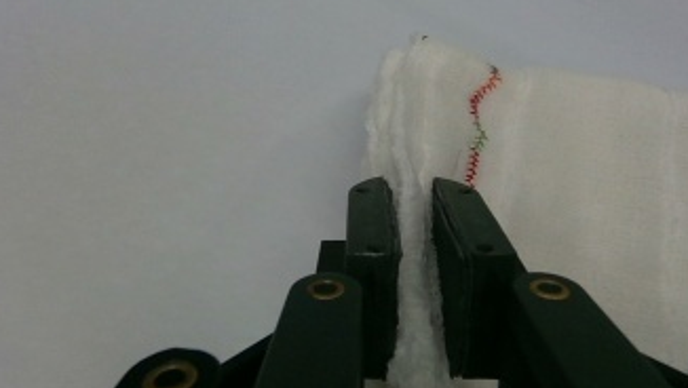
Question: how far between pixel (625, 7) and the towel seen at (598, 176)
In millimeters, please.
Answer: 133

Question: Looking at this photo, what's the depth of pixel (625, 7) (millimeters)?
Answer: 197

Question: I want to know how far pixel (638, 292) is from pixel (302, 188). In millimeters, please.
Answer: 105

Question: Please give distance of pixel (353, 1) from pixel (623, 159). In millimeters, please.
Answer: 142

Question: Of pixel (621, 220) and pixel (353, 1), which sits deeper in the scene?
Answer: pixel (353, 1)

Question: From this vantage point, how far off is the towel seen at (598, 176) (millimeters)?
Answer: 111

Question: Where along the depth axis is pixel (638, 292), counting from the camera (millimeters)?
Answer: 95

